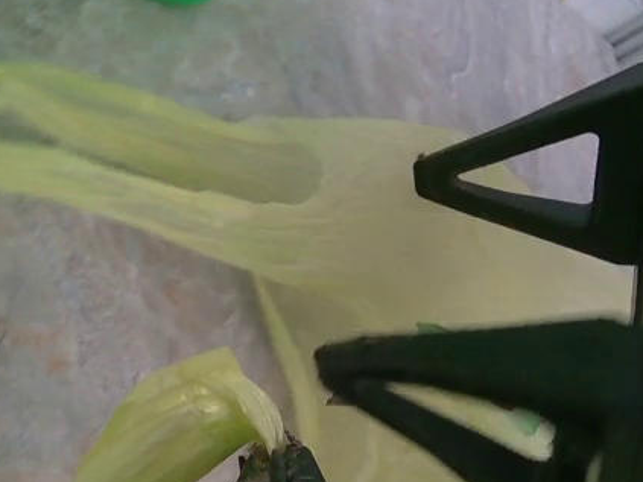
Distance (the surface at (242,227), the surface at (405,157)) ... 8.0 cm
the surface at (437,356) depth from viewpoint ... 13.0 cm
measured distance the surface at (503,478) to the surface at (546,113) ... 11.2 cm
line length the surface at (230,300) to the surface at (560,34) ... 55.0 cm
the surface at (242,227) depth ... 22.5 cm
